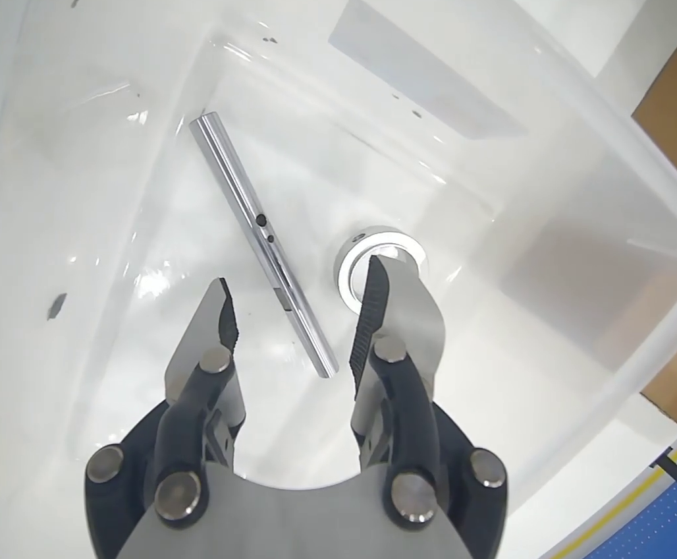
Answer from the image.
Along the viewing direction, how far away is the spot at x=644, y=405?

It's 28.7 cm away.

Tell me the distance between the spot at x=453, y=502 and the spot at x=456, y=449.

Approximately 1.0 cm.

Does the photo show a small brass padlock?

no

